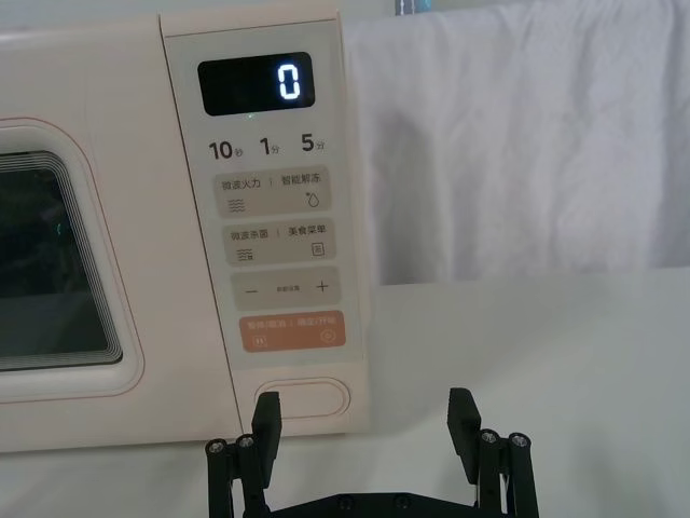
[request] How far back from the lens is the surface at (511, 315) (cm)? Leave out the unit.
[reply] 41.1
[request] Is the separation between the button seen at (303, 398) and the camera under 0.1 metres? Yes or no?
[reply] No.
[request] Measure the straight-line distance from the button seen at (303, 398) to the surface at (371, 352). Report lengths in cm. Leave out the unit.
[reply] 12.3
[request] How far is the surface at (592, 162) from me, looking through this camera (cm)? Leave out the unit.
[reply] 53.6
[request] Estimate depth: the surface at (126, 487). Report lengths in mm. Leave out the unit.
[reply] 254
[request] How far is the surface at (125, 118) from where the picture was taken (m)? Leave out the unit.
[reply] 0.202
